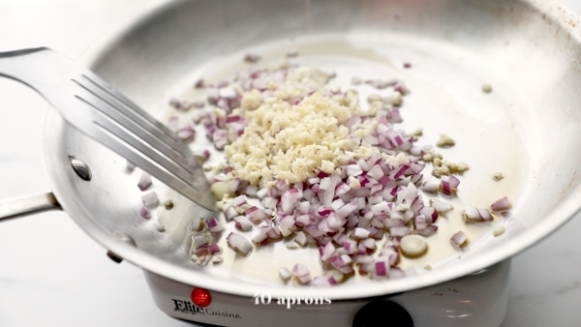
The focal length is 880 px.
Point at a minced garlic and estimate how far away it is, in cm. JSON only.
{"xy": [294, 132], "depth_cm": 43.6}
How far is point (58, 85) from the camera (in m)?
0.392
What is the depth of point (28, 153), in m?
0.517
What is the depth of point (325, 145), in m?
0.432
